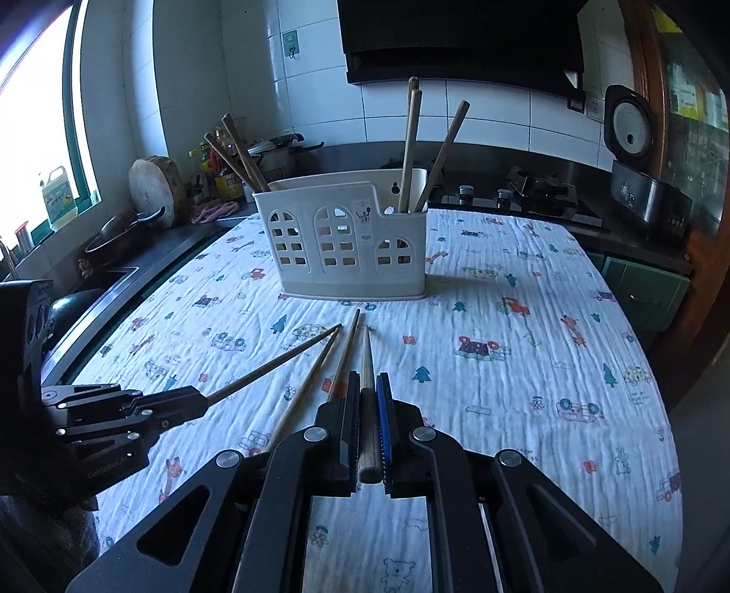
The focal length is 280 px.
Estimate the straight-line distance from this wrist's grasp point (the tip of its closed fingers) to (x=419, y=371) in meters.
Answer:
0.132

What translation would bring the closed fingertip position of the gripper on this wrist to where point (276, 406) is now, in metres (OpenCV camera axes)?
(-0.080, 0.049, 0.105)

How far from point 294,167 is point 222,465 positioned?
118.5 centimetres

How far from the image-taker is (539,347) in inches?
9.92

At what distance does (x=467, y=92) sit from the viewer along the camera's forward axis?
2.492ft

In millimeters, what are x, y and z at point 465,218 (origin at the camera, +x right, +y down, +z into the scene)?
(207, -188, 529)

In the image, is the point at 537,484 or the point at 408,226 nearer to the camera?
the point at 537,484

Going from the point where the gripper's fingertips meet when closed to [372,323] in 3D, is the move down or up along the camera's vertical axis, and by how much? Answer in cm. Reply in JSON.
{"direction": "up", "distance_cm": 2.3}

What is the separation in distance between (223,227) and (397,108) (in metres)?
0.783

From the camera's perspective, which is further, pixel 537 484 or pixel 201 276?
pixel 201 276

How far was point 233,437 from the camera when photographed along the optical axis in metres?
0.209

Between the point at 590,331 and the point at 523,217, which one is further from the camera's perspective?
the point at 523,217

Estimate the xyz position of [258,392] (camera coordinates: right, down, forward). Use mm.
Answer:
(-102, 78, 248)

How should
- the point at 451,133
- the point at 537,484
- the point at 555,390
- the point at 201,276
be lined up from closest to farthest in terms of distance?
1. the point at 537,484
2. the point at 451,133
3. the point at 555,390
4. the point at 201,276

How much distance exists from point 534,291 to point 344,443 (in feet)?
1.139

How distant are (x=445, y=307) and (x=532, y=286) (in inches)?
5.49

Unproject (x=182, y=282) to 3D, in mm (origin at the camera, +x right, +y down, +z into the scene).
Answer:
(-345, -54, 451)

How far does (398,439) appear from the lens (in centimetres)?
8.0

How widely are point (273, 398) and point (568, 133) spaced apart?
126.3 cm

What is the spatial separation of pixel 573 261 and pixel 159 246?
1068 mm

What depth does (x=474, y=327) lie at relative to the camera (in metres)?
0.288

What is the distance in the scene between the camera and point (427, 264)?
0.396m

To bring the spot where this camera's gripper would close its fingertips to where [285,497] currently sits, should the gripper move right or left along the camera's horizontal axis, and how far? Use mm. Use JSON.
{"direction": "left", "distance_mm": 20}

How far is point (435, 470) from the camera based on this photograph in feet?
0.210

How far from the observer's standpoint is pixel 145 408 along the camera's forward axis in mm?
125

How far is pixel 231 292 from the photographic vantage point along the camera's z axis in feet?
1.298

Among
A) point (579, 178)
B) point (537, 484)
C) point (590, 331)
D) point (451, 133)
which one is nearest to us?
point (537, 484)
